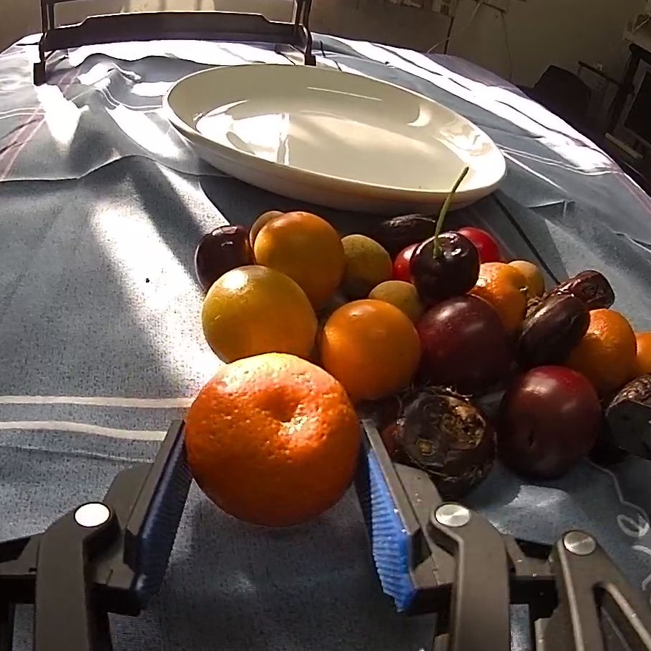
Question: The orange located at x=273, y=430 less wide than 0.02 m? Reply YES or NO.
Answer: NO

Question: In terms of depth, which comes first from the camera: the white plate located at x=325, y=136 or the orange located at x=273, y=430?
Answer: orange

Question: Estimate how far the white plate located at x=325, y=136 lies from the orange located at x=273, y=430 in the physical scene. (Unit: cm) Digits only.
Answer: 28.7

